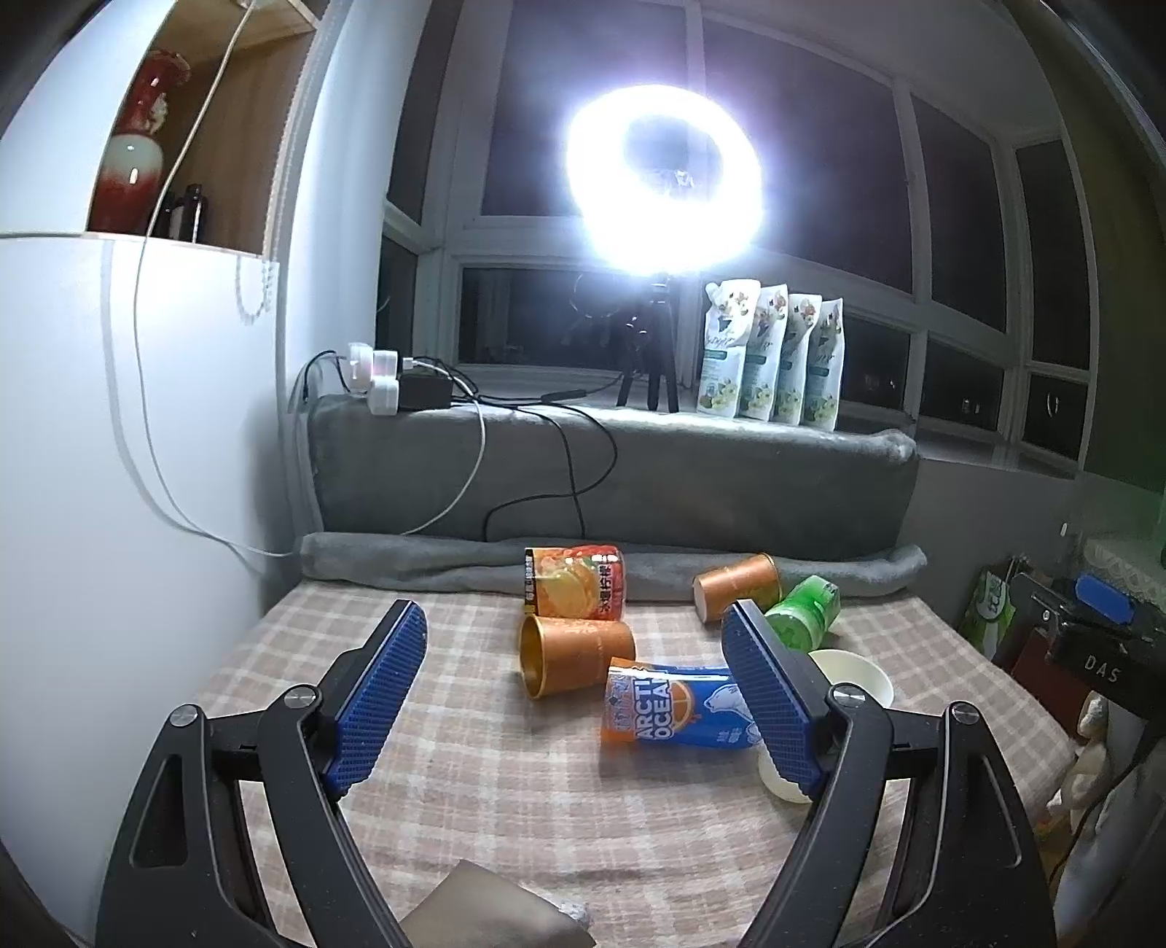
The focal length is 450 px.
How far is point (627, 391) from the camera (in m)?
0.605
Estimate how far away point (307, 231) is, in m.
0.459
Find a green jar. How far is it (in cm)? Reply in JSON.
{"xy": [803, 617], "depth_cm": 36.5}
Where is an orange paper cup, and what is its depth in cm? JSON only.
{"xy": [560, 653], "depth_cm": 32.8}
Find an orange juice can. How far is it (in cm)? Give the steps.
Pixel: (568, 580)
Endpoints: (524, 582), (624, 582)
Size in the image = 624 - 524 = 100 px
Real size ~ 9.5 cm
Depth = focal length * real size / size in the image = 450 * 9.5 / 100 = 42.8 cm
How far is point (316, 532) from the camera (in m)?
0.479
